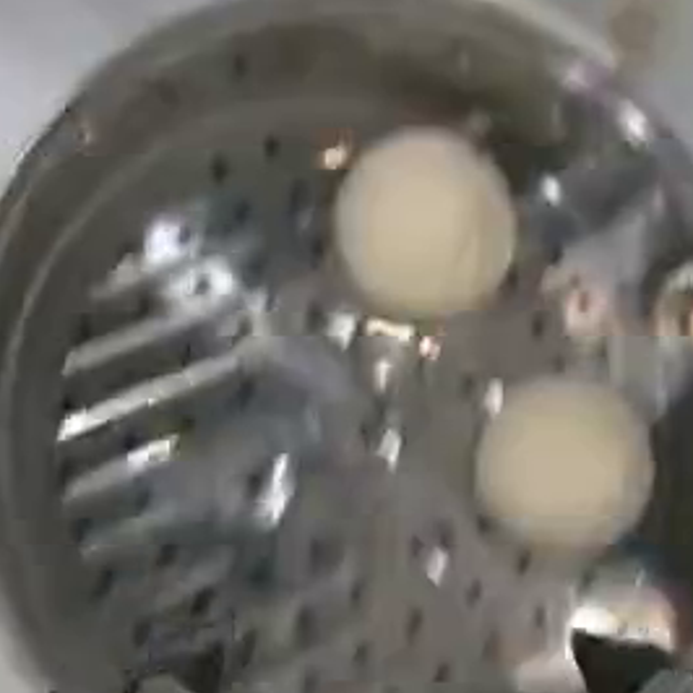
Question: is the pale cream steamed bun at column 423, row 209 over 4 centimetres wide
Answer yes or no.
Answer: yes

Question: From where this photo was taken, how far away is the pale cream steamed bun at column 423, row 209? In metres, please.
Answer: 0.327 metres

